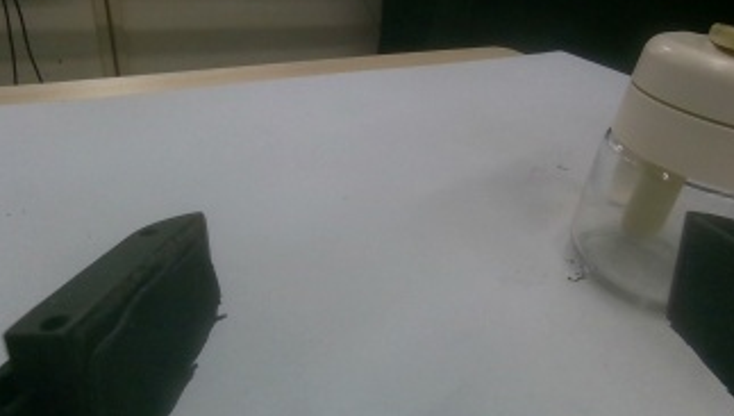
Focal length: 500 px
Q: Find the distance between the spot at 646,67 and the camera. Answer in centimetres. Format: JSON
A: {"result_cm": 20.5}
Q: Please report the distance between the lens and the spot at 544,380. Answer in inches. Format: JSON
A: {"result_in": 7.5}
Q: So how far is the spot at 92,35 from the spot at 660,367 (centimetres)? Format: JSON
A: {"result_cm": 146.0}
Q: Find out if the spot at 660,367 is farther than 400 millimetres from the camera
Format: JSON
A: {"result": false}
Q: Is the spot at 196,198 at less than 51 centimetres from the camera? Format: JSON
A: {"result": true}
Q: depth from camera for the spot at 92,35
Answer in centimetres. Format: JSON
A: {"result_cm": 128.9}
